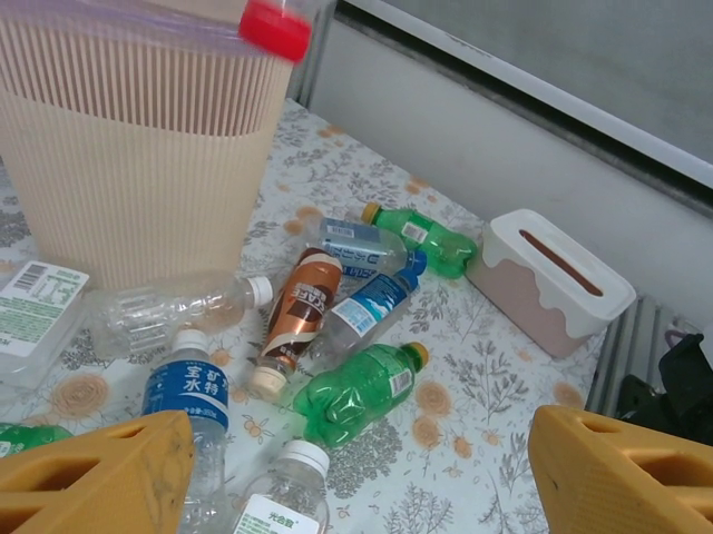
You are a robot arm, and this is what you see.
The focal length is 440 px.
1. Compared with the brown bottle located at (295, 317), is the green bottle located at (357, 389) farther from the camera?
no
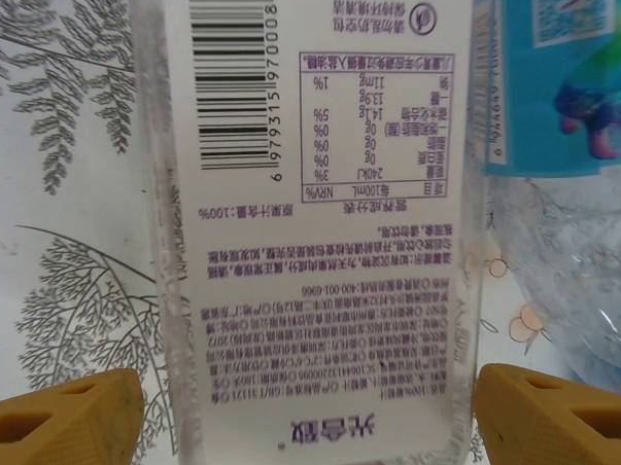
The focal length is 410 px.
2. Compared with the spot at pixel (305, 428), is the spot at pixel (88, 224) farther from the camera?
yes
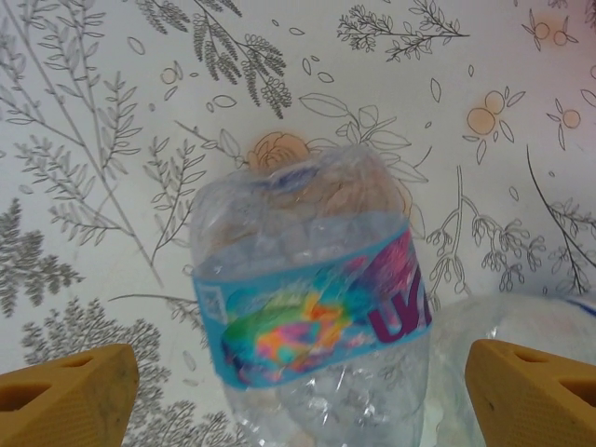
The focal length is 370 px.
3. Compared with the spot at pixel (247, 120), is the spot at pixel (234, 263) farther from the camera?
no
